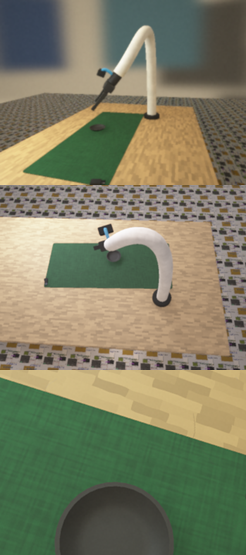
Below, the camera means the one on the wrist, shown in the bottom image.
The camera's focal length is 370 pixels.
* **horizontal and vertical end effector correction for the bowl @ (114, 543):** 0.1 inches to the left, 3.2 inches down
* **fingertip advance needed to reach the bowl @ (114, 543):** 3.4 inches
